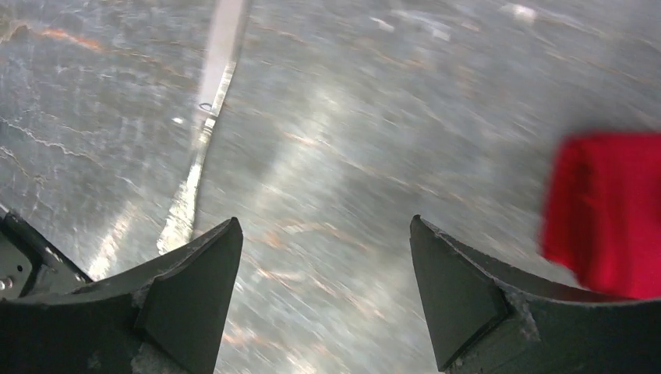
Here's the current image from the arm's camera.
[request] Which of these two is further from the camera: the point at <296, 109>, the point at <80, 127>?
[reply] the point at <80, 127>
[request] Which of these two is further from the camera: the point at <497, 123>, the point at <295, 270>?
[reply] the point at <295, 270>
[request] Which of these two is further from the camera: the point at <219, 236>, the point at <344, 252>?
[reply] the point at <344, 252>
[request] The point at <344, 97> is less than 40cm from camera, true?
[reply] yes
